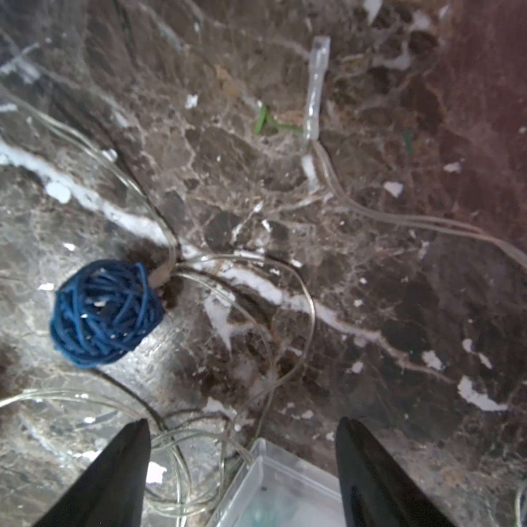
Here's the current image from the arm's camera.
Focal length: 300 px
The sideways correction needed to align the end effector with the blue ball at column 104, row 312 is four centimetres to the left.
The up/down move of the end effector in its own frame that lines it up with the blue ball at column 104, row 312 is four centimetres up.
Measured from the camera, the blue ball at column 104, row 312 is eight centimetres away.
